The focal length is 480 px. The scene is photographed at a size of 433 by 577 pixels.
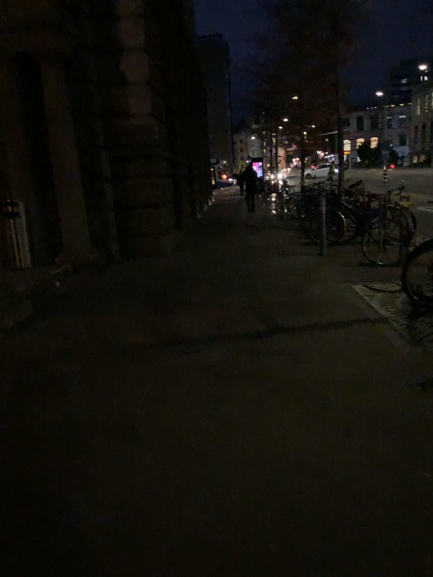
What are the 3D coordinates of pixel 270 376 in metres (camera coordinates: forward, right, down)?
(3.43, 0.40, 0.68)

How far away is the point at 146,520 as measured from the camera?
2.04 m

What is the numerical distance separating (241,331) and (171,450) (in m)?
1.97

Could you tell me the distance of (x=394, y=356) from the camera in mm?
3689

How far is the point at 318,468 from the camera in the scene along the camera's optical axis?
2342 mm

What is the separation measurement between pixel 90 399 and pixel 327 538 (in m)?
1.83

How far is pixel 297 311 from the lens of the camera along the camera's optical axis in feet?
16.1

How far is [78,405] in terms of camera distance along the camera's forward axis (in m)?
3.10

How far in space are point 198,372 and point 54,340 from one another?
1.61 meters

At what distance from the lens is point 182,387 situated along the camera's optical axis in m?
3.30

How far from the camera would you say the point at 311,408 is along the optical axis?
9.63 feet

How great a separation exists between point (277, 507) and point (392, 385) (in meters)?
1.46

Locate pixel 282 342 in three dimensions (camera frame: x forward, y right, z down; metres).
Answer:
(4.08, 0.57, 0.52)

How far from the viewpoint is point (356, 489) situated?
2.19m

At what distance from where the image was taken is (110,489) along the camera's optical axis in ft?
7.41

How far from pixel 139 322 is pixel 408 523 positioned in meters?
3.27

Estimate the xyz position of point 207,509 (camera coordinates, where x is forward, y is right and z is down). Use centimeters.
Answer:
(209, -4, 99)
